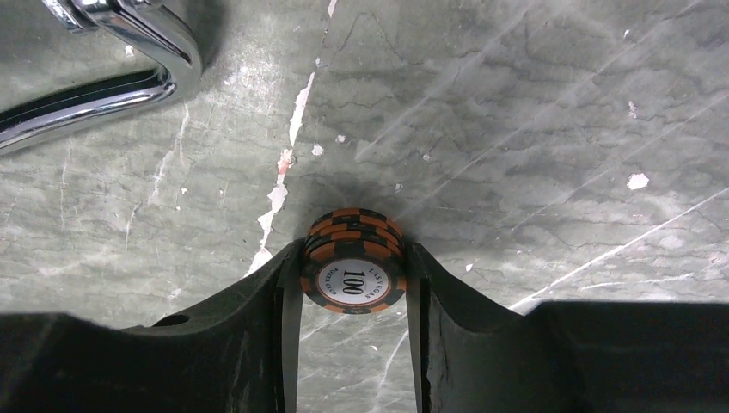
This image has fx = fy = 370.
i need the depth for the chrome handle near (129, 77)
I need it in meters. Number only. 0.101
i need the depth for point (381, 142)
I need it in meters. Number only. 0.120
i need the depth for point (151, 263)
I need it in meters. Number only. 0.157
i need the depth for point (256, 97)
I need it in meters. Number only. 0.111
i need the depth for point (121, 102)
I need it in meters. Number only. 0.102
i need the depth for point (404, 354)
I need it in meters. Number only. 0.202
